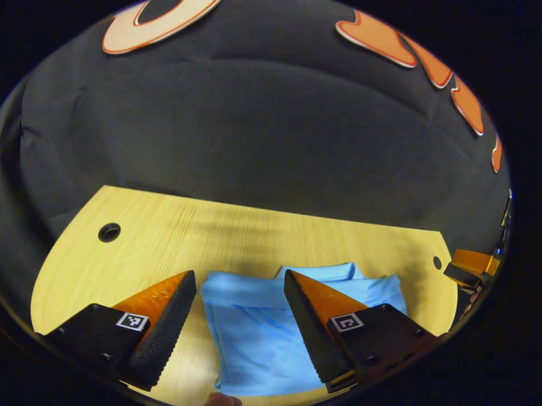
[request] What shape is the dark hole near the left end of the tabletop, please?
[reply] Round
[request] which one closer to camera, the point at (289, 129) or the point at (186, 293)?
[reply] point at (186, 293)
[request] Please tell me the depth of the point at (123, 199) as seen from the camera. Use inches. A rough figure will do.
[reply] 14
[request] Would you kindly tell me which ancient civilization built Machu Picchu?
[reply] Machu Picchu was built by the Inca civilization.
[request] From this vantage point, how far off is the spot seen at (252, 332), in inches? A rough figure will do.
[reply] 8
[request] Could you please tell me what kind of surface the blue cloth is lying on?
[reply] A light wooden tabletop
[request] Compared with the point at (137, 256), is the table seen at (151, 237) closer to the camera?
[reply] No
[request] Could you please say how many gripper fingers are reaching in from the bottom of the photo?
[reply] Two
